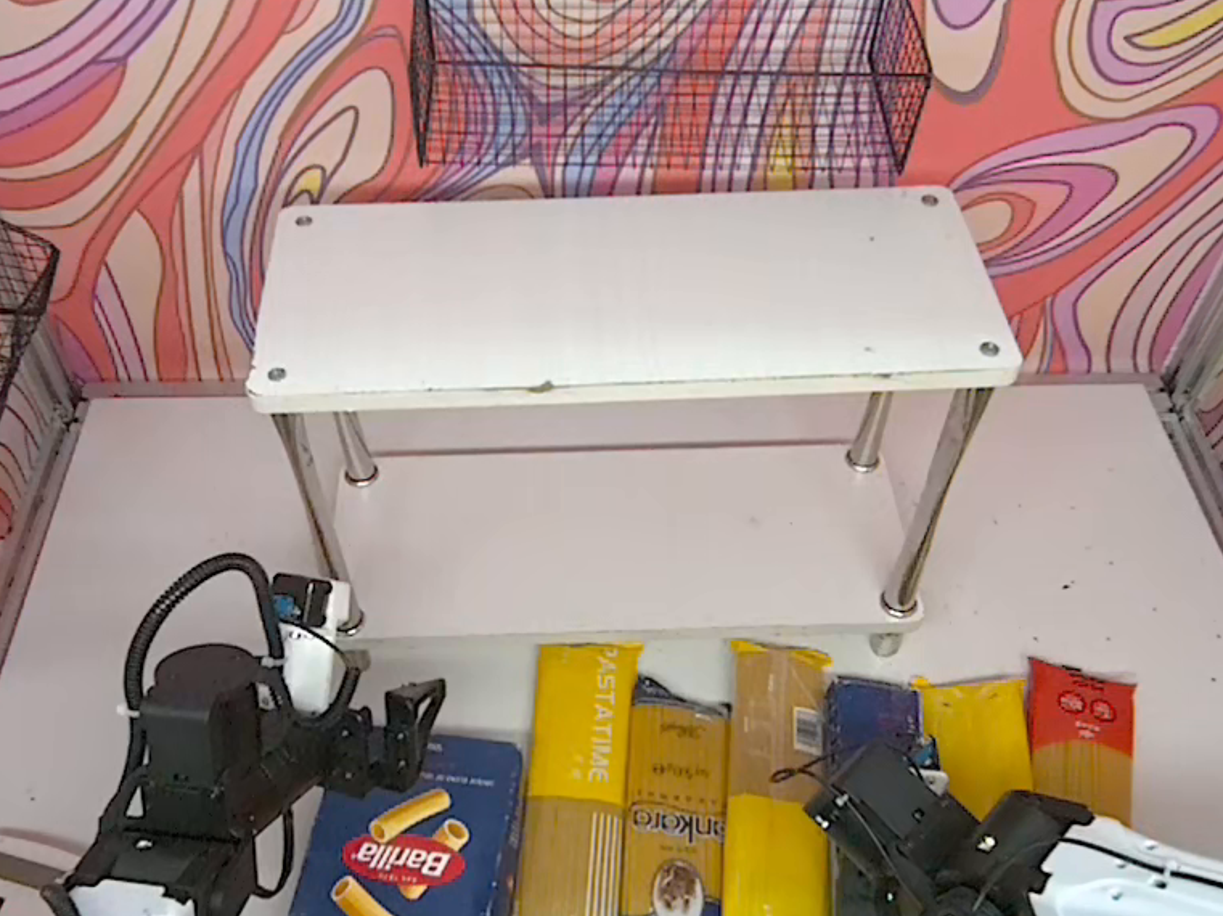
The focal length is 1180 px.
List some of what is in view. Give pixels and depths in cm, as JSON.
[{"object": "yellow Pastatime spaghetti bag", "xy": [572, 846], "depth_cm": 89.2}]
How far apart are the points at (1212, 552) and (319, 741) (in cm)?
85.3
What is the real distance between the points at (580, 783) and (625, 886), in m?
0.089
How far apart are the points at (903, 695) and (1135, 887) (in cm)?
39.9
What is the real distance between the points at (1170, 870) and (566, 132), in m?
0.774
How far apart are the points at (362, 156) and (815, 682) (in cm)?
61.4
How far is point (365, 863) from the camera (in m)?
0.835
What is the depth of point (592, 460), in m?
1.084
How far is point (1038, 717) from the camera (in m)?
0.981
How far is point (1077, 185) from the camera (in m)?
1.117
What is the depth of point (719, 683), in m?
1.005
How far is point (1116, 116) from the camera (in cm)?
106.1
